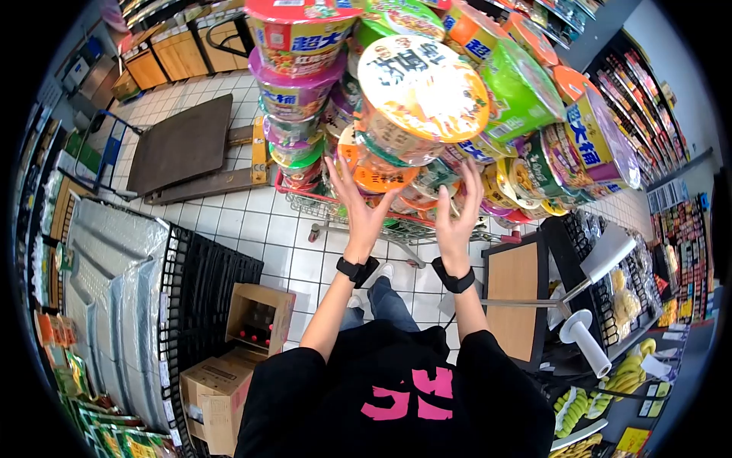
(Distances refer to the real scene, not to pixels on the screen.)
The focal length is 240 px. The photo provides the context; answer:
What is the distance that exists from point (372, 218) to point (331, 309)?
7.05 inches

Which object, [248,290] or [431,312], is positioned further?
[431,312]

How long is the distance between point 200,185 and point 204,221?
0.286 metres

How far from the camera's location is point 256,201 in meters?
1.540

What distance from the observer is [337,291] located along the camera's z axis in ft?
1.332

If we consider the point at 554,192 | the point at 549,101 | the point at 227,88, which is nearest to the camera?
the point at 549,101

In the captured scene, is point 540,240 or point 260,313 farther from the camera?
point 260,313

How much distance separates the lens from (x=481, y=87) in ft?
0.715

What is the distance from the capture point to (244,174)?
148.0 centimetres

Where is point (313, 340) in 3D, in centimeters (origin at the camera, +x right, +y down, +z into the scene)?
(-10.4, 20.8, 38.2)

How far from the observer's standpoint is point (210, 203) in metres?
1.486

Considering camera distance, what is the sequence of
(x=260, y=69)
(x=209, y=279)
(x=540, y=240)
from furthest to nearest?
(x=540, y=240), (x=209, y=279), (x=260, y=69)

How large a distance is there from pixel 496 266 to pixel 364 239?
4.646ft

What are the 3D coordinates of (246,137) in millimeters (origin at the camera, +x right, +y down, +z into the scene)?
(-989, -697, 1569)

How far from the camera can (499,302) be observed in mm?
1255

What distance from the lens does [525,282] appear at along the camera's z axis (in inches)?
43.52

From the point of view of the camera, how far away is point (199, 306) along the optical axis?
699 millimetres

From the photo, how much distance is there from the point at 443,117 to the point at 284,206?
152.9 cm

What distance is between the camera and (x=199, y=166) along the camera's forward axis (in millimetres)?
1256

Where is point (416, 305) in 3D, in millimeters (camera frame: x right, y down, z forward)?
(302, 537, 1496)

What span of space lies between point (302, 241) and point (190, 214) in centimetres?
99.1

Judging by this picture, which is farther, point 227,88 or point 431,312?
point 227,88

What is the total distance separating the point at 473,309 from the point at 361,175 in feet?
1.023
